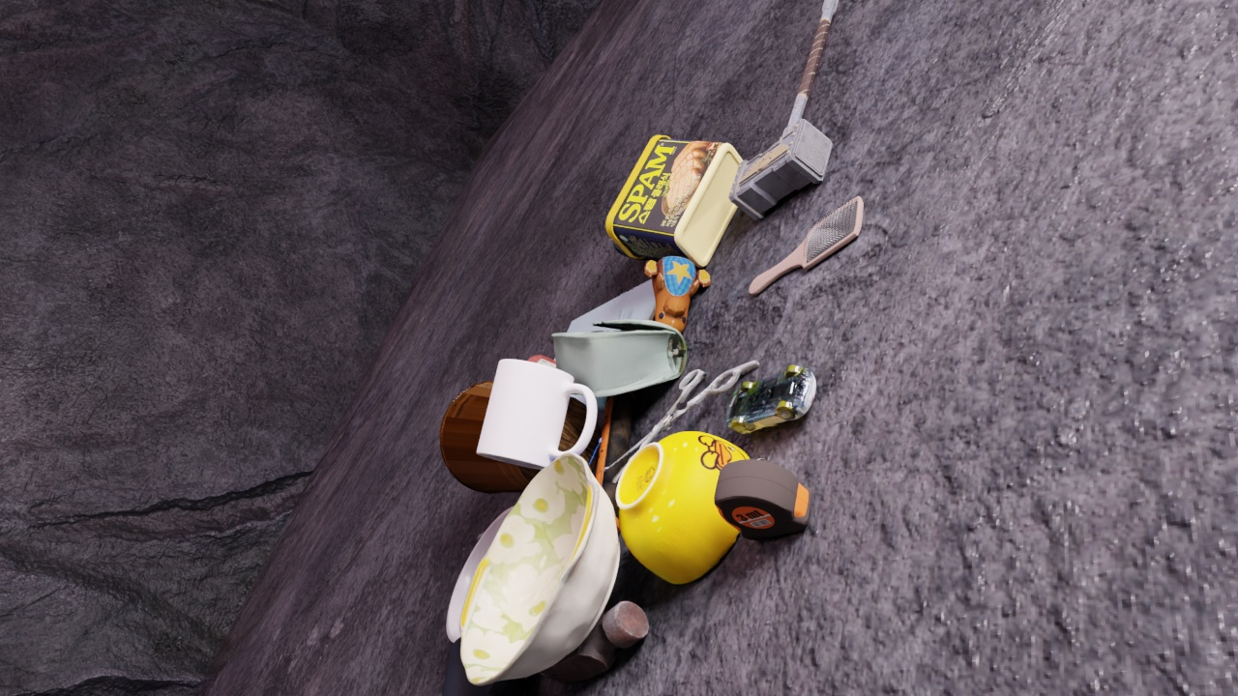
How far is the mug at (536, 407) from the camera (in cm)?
83.4
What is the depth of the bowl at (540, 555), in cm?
69.8
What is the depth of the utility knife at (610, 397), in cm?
100.4
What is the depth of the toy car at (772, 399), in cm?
67.0
